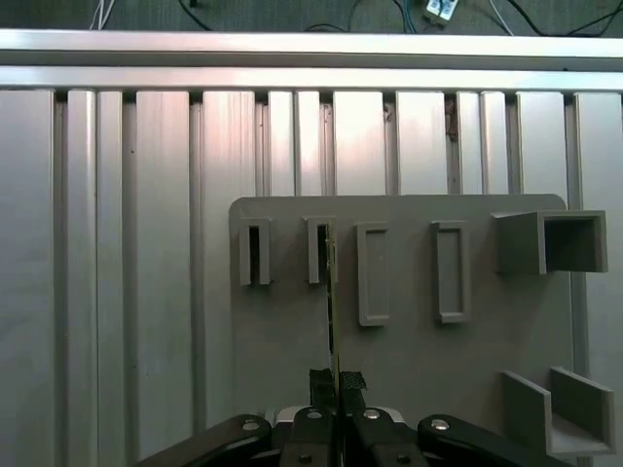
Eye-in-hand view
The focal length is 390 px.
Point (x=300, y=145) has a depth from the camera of 23.6 centimeters.
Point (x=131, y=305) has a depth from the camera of 22.8 centimeters.
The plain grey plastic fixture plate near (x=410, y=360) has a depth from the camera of 22.7 centimeters.
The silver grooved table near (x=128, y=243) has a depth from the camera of 22.8 centimeters.
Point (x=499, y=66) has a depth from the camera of 24.6 centimeters.
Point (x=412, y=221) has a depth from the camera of 22.9 centimeters.
